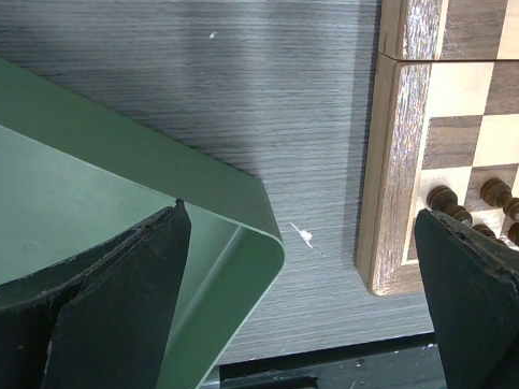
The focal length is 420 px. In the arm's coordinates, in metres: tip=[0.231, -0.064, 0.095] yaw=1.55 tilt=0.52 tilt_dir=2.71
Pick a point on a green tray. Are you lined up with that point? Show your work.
Green tray: at (110, 152)
Spot straight below the gripper: (270, 138)
Gap right in the image ≈ -0.068 m
Gap up in the image ≈ 0.016 m (as if seen from straight overhead; perspective puts the point's pixel below the landing spot)
Image right, in the arm's axes = (cos(yaw), sin(yaw)) = (cos(1.55), sin(1.55)) = (0.021, 1.000)
Image up, in the arm's axes = (-sin(yaw), cos(yaw)) = (-1.000, 0.021)
Move = gap right × image right + gap up × image up = -0.068 × (0.021, 1.000) + 0.016 × (-1.000, 0.021) = (-0.017, -0.068) m
New position = tip + move = (0.231, -0.064) + (-0.017, -0.068) = (0.214, -0.132) m
Distance to move = √((-0.017)² + (-0.068)²) = 0.070 m
Lined up (within 0.02 m)? 0.070 ≥ 0.02, so no
